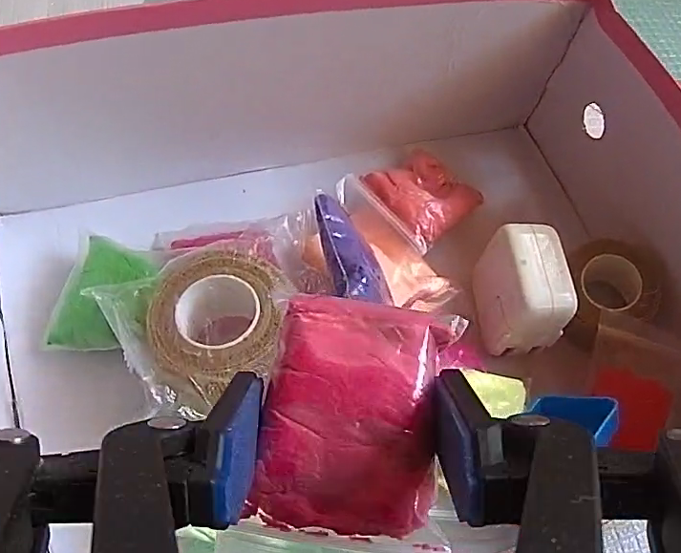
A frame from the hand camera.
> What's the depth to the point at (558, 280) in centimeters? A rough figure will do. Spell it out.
twenty-eight centimetres
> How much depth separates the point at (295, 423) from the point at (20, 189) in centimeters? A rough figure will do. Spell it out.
fourteen centimetres
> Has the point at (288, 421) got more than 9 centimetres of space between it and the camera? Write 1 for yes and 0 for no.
1
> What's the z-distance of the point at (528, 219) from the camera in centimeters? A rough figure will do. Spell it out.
thirty-five centimetres
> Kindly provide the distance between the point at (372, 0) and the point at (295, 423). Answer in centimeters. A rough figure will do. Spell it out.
eighteen centimetres
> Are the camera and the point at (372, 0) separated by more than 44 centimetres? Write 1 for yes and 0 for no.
0
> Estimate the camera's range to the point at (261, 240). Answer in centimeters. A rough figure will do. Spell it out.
twenty-six centimetres
